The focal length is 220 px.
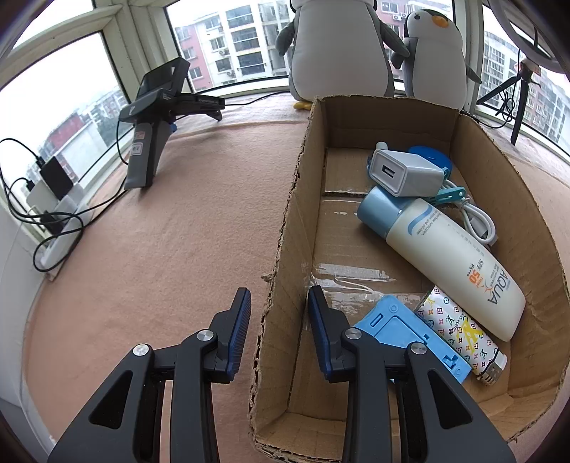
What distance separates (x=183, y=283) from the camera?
0.151m

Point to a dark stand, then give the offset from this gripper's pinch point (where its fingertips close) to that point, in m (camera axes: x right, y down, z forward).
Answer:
(153, 118), offset (-0.169, -0.194, 0.094)

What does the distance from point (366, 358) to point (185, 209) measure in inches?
7.70

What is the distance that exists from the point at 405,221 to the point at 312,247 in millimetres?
61

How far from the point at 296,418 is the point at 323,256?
0.101 m

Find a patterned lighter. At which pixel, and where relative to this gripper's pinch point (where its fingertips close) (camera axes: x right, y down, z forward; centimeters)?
[459, 331], offset (9.7, 1.6, -4.9)

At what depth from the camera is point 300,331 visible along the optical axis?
0.112 m

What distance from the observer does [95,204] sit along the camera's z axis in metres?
0.255

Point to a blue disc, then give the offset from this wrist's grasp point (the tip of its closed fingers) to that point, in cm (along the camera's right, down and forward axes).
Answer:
(432, 156), offset (14.3, -11.2, 3.2)

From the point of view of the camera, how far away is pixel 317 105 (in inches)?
6.66

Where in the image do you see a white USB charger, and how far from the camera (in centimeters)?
(406,173), 11.0 centimeters

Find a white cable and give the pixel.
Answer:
(477, 217)

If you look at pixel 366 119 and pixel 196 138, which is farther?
pixel 196 138

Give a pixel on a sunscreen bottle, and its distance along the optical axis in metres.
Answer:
[449,256], 0.094 metres

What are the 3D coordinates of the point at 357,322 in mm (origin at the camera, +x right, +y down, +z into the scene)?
(42, 47, 112)

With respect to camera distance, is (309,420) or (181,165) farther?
(181,165)

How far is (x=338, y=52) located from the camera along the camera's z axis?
22.5 cm

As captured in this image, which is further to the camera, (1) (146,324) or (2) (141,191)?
(2) (141,191)

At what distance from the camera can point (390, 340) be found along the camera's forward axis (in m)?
0.095

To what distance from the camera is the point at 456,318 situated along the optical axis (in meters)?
0.086

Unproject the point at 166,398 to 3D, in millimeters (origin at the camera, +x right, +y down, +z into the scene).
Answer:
(-74, 103, 100)

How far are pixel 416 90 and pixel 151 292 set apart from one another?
1.459ft

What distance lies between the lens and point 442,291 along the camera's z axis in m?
0.097
